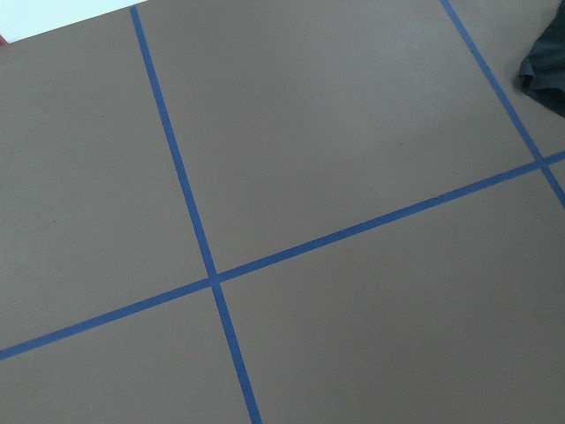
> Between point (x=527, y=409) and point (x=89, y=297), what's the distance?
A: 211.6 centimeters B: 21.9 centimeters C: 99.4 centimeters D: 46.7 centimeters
D
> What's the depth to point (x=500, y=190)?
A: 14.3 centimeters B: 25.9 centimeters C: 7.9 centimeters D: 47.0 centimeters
D
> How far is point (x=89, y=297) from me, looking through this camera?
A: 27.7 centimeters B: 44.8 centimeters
B
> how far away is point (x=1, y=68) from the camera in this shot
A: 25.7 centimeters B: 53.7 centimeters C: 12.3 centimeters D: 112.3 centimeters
B
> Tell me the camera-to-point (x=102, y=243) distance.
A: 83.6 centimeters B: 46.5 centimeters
B
